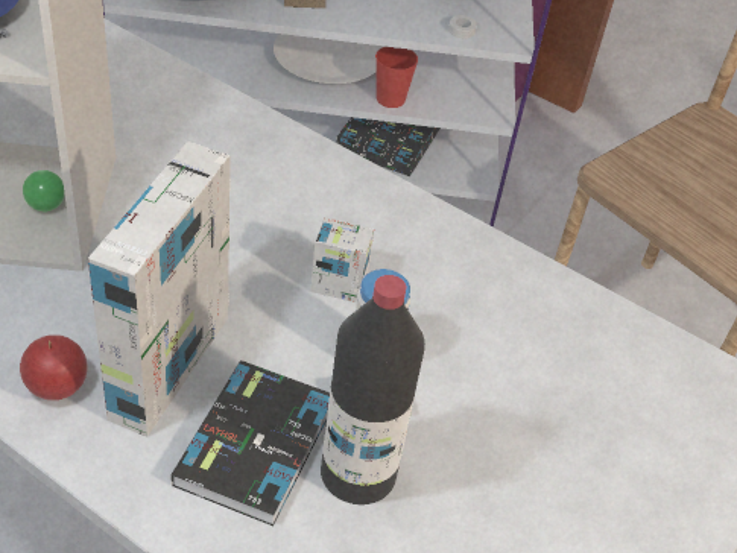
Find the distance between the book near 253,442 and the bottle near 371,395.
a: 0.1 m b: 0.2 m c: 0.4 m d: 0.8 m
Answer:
b
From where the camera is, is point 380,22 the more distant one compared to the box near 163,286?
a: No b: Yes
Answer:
b
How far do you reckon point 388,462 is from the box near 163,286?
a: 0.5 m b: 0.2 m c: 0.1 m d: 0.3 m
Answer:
d
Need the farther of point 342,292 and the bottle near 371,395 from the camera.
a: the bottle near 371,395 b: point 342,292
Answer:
b
